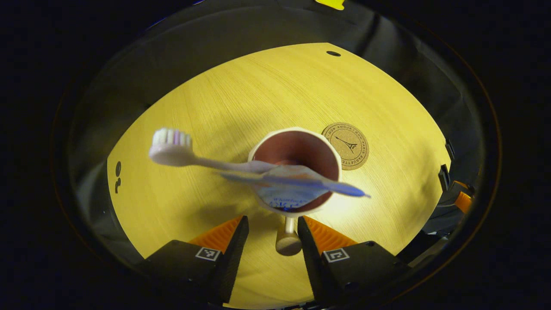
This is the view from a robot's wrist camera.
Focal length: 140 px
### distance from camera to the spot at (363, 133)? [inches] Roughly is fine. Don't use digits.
nine inches

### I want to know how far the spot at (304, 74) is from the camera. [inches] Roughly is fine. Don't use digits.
eleven inches

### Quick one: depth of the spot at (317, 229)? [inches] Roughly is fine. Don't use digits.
four inches

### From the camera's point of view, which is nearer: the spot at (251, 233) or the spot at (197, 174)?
the spot at (251, 233)

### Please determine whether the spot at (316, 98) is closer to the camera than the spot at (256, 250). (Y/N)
N

